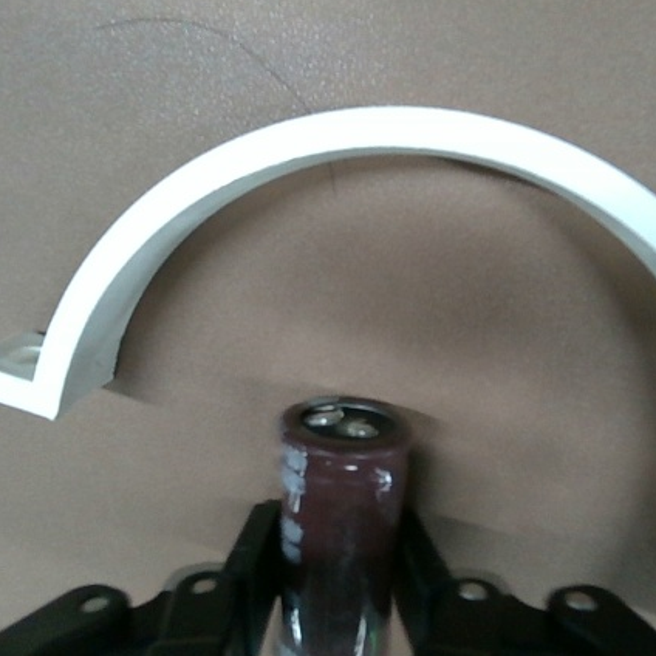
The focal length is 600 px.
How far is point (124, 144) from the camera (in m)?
0.137
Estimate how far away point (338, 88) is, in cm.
12.8
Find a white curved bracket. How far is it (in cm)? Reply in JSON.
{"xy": [39, 375], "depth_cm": 12.8}
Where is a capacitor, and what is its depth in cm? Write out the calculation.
Position in the image: (345, 444)
Endpoints: (283, 544), (394, 544)
Size in pixels = 394 - 283 = 111 px
Actual size: about 2.5 cm
Distance from the camera = focal length * actual size / size in pixels = 600 * 2.5 / 111 = 13.5 cm
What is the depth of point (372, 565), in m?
0.131
